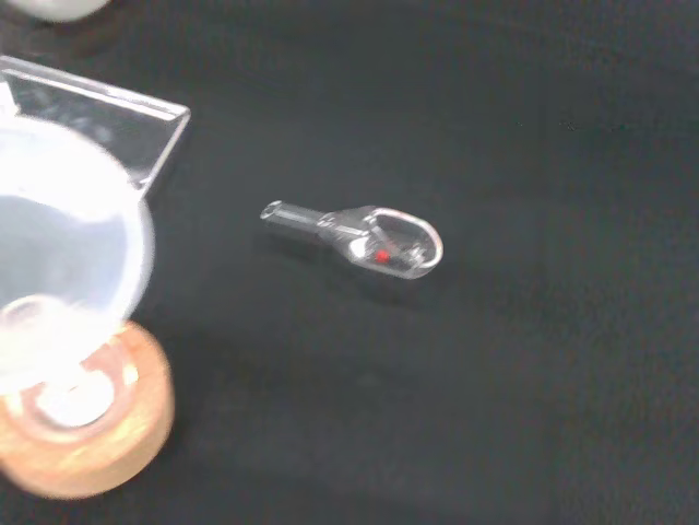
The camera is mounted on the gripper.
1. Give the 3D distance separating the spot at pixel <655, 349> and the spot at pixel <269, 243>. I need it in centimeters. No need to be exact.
The direct distance between the spot at pixel <655, 349> and the spot at pixel <269, 243> works out to 24 cm.
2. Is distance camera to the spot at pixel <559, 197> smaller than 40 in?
yes
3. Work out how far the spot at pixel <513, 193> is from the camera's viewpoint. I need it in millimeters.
The distance from the camera to the spot at pixel <513, 193> is 452 mm.
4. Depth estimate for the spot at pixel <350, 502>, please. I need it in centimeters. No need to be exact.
Relative to the camera, the spot at pixel <350, 502> sits at a depth of 31 cm.
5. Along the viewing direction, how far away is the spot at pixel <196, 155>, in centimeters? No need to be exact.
The distance between the lens and the spot at pixel <196, 155> is 42 cm.
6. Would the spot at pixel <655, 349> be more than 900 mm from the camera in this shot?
no
